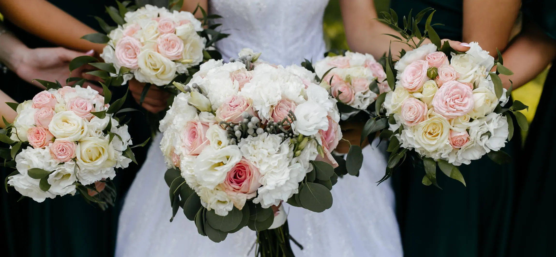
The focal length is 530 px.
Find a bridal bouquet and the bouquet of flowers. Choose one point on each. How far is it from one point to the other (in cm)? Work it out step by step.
Bridal bouquet: at (250, 147), depth ≈ 83.9 cm
Bouquet of flowers: at (447, 106), depth ≈ 89.7 cm
Offset in the image plane ≈ 33.8 cm
Depth offset = 89.7 − 83.9 = 5.8 cm
Total distance = √(offset in the image plane² + depth offset²) = √(33.8² + 5.8²) = 34.3 cm
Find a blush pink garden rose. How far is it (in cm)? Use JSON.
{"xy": [242, 182], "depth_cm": 83.8}
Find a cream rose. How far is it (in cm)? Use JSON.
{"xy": [68, 126], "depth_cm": 92.7}
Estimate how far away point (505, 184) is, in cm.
127.9
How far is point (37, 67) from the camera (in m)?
1.228
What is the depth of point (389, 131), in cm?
100.1
